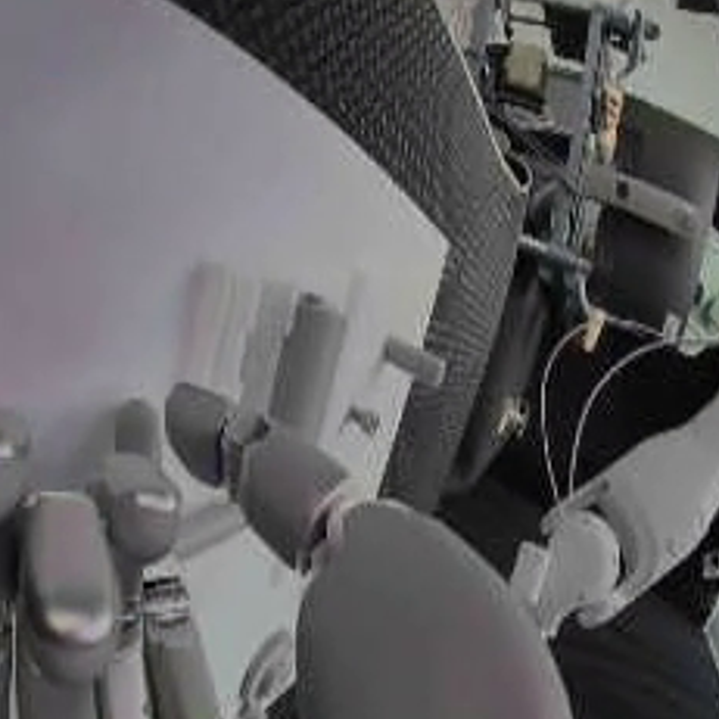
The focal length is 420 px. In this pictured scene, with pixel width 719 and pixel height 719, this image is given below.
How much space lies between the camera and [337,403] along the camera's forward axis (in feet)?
0.856

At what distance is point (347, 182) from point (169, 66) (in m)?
0.112

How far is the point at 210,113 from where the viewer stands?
135mm

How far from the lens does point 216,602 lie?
0.210m

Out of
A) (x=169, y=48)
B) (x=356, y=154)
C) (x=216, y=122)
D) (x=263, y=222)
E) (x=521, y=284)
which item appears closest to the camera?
(x=169, y=48)

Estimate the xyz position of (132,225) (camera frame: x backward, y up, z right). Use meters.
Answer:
(-0.117, 0.037, -0.067)

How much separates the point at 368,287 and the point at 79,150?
0.185 meters

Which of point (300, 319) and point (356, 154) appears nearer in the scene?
point (300, 319)

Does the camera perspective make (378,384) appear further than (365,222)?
Yes

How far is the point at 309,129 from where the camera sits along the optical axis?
183 millimetres

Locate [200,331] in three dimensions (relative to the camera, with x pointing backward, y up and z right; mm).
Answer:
(-149, 10, -57)

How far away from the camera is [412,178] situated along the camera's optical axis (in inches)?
11.48

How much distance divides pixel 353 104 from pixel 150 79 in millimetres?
120

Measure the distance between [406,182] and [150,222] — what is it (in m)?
0.196

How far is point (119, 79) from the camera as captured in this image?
0.103m

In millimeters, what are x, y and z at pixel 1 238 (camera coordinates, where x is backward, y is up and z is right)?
(-81, 32, -87)

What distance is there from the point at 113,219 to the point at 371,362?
0.662ft

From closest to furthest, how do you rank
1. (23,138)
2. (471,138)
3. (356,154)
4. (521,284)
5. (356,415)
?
(23,138), (356,154), (356,415), (471,138), (521,284)

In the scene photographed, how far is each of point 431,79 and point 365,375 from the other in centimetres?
17.4

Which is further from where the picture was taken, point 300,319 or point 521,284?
point 521,284

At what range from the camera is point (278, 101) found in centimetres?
16.3

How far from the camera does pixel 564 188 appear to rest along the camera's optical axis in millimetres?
1108

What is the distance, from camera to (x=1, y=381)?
8.7cm
